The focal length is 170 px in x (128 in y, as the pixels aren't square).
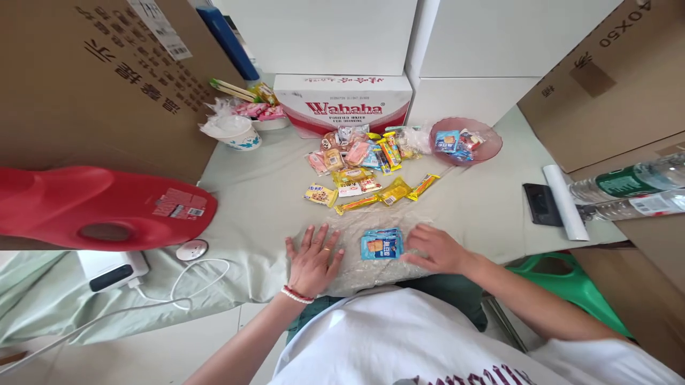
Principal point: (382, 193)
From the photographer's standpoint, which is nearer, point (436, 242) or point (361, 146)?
point (436, 242)

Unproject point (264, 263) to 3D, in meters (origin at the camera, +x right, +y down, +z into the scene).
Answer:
(-0.262, 0.206, 0.375)

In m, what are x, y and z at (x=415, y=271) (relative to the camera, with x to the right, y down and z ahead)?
(0.077, 0.235, 0.384)

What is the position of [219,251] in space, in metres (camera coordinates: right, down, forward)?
(-0.368, 0.178, 0.384)

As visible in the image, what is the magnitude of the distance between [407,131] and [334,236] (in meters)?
0.401

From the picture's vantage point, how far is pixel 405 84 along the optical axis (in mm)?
427

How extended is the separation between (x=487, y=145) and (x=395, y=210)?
17.05 inches

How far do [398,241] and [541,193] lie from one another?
610 millimetres

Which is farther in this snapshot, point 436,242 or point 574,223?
point 574,223

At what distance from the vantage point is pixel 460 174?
0.527 metres

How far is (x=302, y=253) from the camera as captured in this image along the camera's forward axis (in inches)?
13.56

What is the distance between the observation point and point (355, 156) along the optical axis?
0.474 metres

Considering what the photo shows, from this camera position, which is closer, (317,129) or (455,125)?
(317,129)

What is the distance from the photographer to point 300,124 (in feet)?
1.627

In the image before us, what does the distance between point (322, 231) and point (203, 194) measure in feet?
0.983

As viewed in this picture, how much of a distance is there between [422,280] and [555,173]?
58.3 cm

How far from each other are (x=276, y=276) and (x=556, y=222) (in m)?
0.750

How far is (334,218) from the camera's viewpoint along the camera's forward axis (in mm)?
427

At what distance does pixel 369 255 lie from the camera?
1.299 ft

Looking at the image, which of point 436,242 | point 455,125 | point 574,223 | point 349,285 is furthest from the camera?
point 455,125

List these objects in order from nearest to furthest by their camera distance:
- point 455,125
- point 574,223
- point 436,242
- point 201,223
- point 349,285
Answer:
point 436,242
point 349,285
point 201,223
point 574,223
point 455,125

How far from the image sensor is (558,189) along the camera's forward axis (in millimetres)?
501

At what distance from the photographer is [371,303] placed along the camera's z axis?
316 mm
